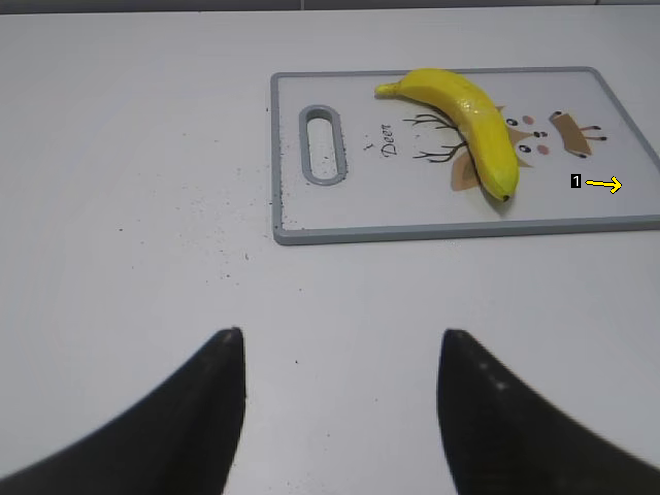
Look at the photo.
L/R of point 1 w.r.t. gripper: Right.
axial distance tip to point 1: 0.337 m.
